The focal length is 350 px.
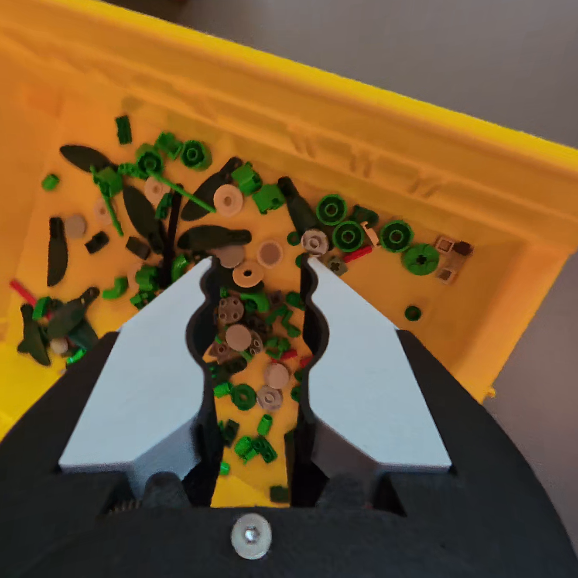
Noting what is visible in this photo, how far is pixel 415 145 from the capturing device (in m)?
0.104

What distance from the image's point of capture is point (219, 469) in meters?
0.215

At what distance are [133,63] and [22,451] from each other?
0.132 metres

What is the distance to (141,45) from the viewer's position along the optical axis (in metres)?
0.110

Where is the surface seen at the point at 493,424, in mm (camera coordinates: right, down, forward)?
(40, 27, 72)

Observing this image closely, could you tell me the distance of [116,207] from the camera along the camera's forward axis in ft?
0.710

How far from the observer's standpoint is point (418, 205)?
0.499 feet

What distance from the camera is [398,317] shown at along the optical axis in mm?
192

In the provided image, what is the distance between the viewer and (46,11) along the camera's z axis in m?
0.113

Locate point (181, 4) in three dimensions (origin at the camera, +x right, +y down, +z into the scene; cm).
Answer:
(-6.2, -16.4, 19.9)

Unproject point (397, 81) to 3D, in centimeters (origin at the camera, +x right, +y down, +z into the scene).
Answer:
(5.4, -10.5, 18.4)

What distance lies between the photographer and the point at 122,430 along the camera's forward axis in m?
0.066

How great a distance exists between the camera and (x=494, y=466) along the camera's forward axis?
0.065 m
